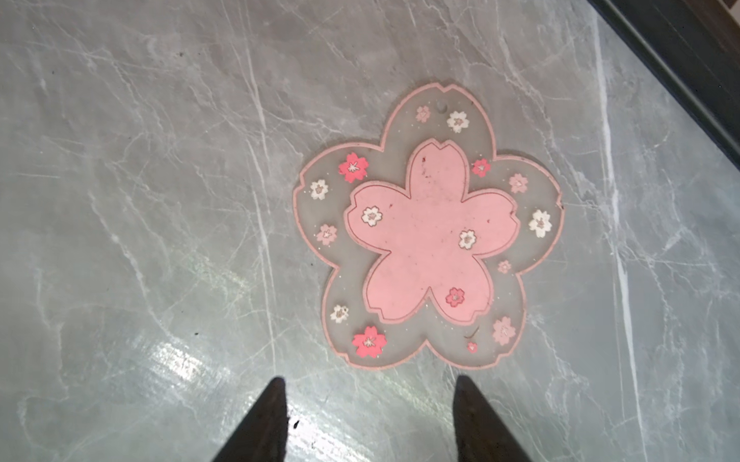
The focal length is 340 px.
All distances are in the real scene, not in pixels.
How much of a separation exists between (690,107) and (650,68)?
0.115 ft

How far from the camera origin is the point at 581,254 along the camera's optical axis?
0.686 feet

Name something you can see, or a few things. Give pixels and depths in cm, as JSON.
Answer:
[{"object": "flower coaster", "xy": [428, 229], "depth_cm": 19.4}]

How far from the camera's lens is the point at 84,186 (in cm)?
17.1

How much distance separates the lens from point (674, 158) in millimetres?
209

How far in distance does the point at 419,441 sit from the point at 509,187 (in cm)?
14.9

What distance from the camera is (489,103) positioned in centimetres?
19.0

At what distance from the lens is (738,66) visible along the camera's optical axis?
166mm

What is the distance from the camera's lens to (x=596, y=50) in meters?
0.194

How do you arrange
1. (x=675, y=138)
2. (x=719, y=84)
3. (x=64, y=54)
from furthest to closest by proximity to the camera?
(x=675, y=138) → (x=719, y=84) → (x=64, y=54)

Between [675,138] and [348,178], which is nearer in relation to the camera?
[348,178]

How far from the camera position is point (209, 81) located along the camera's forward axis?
0.171 m

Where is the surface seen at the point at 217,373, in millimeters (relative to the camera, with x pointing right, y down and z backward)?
(-82, 71, -192)

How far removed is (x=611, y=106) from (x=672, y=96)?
0.136ft

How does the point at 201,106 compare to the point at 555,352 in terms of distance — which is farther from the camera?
the point at 555,352

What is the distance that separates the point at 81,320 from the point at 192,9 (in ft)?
0.519

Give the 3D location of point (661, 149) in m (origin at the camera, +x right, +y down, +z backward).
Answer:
(0.181, -0.048, -0.207)

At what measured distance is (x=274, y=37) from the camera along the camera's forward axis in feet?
0.565
